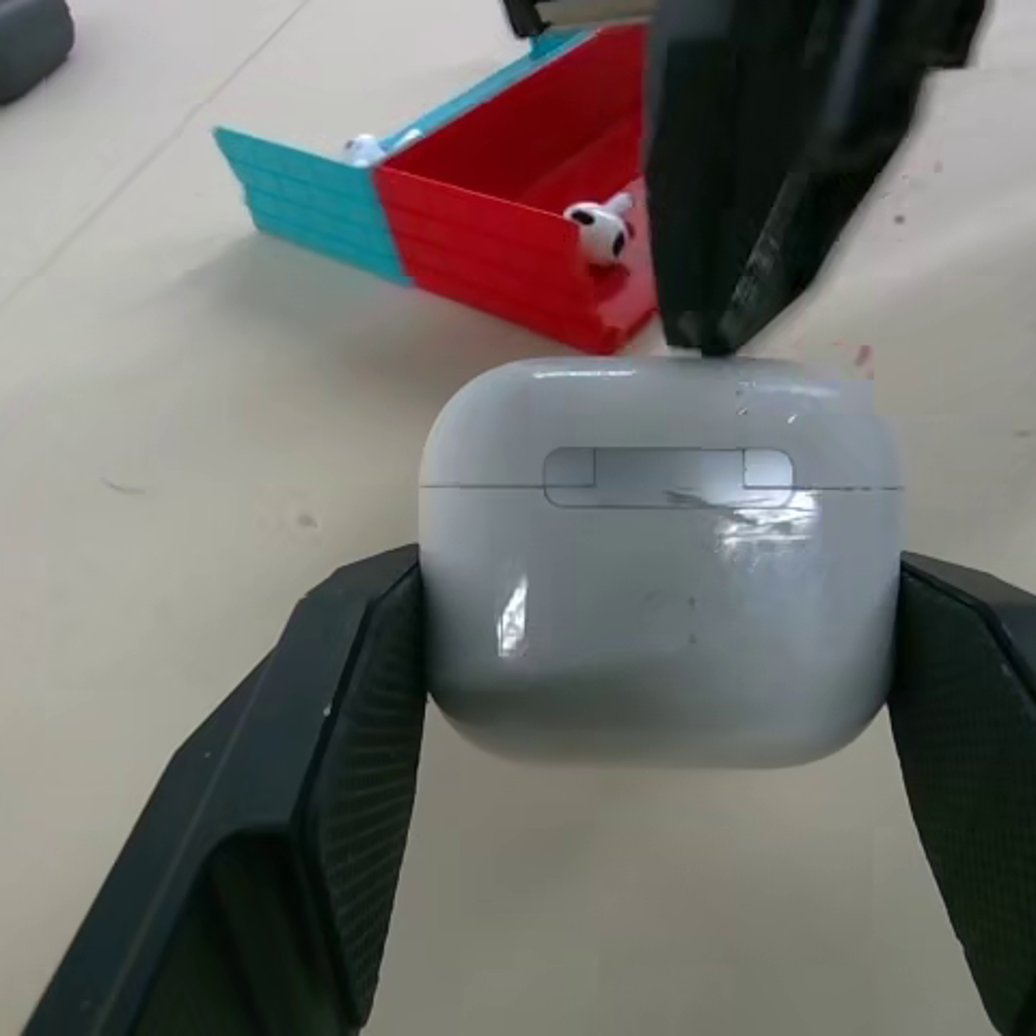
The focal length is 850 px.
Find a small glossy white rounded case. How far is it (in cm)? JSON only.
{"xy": [663, 538], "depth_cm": 8.5}
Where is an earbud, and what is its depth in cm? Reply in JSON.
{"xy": [605, 232], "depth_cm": 21.0}
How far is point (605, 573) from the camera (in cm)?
8.5
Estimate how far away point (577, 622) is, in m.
0.084
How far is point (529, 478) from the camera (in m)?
0.086
